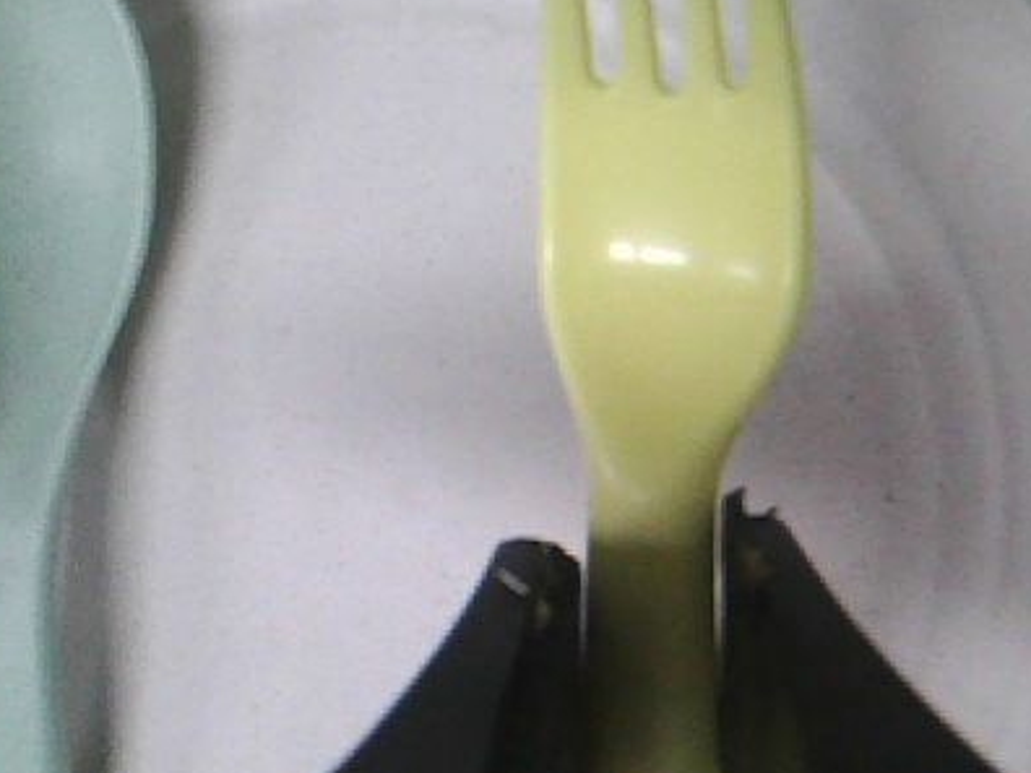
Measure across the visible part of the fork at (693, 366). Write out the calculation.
True size ≈ 1.9 cm
Edges: (561, 366), (777, 366)
Size in pixels = 777 - 561 = 216 px
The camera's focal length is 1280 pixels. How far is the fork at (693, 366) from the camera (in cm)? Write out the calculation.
Depth = focal length * true size / size in pixels = 1280 * 1.9 / 216 = 11.3 cm
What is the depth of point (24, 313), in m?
0.20
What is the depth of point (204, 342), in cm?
20.6
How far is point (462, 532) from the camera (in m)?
0.21
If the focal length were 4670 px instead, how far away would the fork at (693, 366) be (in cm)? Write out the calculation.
Depth = focal length * true size / size in pixels = 4670 * 1.9 / 216 = 41.1 cm
